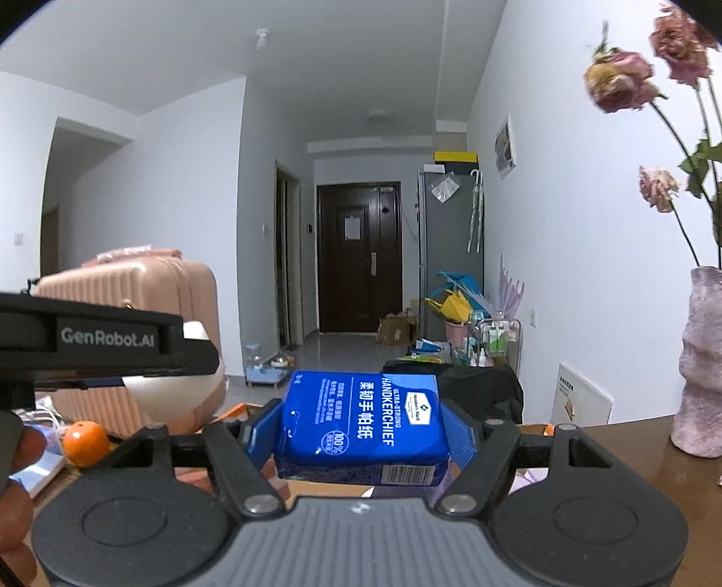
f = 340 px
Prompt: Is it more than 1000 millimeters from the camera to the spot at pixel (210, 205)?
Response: yes

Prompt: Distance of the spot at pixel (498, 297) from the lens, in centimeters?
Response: 221.1 centimeters

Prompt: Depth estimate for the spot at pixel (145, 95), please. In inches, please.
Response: 80.7 inches

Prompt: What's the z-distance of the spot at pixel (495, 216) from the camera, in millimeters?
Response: 2226 millimeters

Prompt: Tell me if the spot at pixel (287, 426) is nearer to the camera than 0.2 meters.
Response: yes

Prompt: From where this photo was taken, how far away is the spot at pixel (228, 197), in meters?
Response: 2.401 meters

